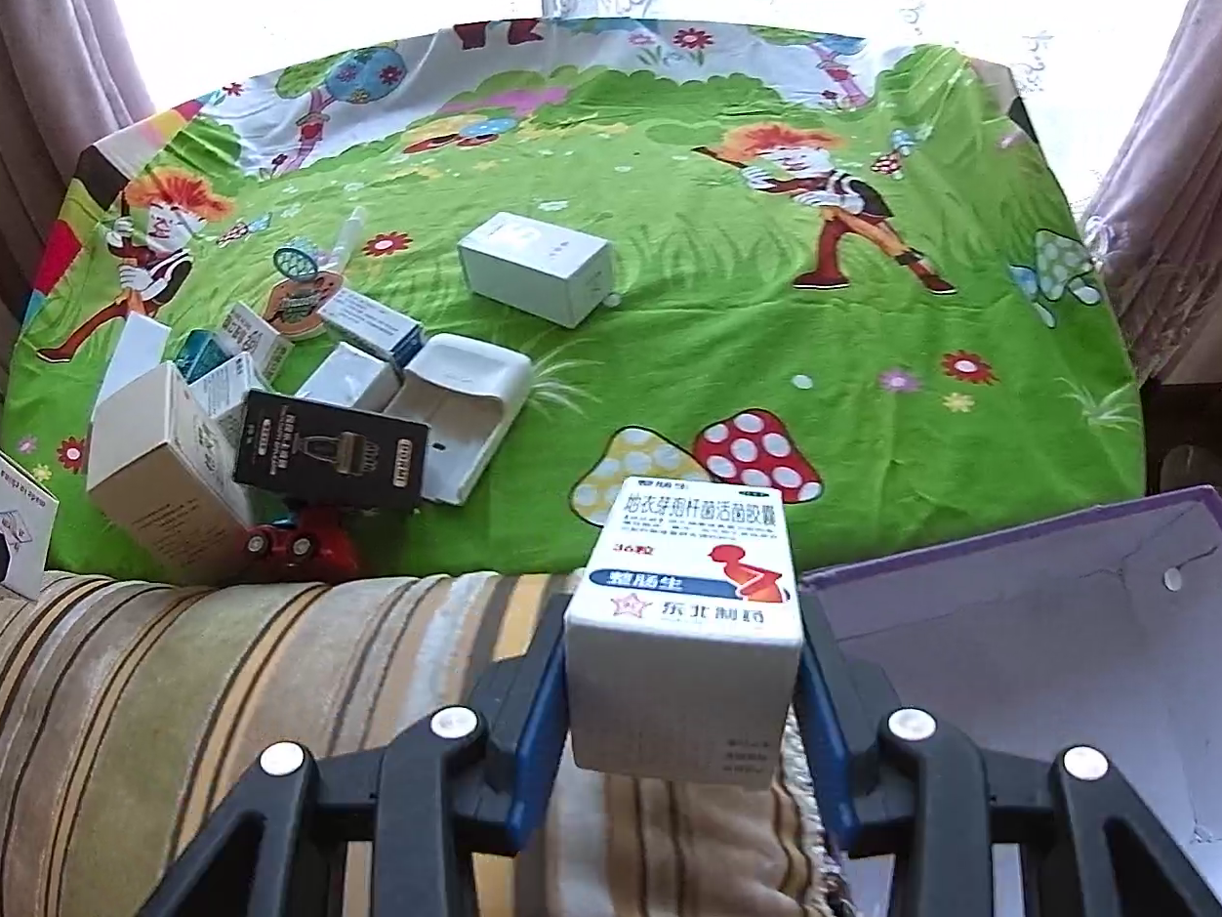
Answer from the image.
If someone slid the white carton at column 684, row 613 over to the green cartoon cloth at column 847, row 248, would it travel up or down in the frame? Answer: up
Does the white carton at column 684, row 613 have a width below 0.07 m? Write 1 for yes and 0 for no. Answer: 1
Tell me whether the green cartoon cloth at column 847, row 248 has to head closer to the camera or farther from the camera to reach the white carton at column 684, row 613. Answer: closer
If the camera stays put, does the green cartoon cloth at column 847, row 248 need to go right or left to end up horizontally centred? Answer: left
